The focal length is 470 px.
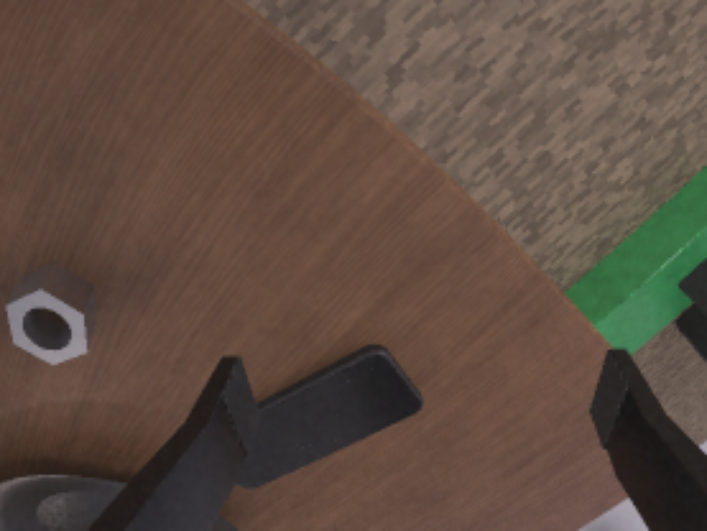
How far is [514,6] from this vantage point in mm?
984

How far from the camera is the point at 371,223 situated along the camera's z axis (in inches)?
8.06

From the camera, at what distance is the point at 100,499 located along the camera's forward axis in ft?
0.920

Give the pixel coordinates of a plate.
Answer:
[67, 514]

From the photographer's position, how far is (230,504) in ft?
1.046

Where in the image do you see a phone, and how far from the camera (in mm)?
[327, 414], 263 mm

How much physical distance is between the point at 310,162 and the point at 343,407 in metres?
0.146

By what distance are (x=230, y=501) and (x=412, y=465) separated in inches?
5.70

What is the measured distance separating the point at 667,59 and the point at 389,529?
145.4 centimetres

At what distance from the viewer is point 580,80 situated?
112.0 cm

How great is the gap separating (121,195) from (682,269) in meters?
1.710

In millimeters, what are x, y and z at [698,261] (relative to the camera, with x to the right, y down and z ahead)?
(1217, -55, 1344)

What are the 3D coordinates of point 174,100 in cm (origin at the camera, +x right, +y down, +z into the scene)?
(-6.6, -6.2, 15.8)

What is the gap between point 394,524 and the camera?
397 mm

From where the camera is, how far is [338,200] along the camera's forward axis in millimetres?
195

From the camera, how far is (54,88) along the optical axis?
0.467 ft

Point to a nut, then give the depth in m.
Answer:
(42, 325), 0.188 m
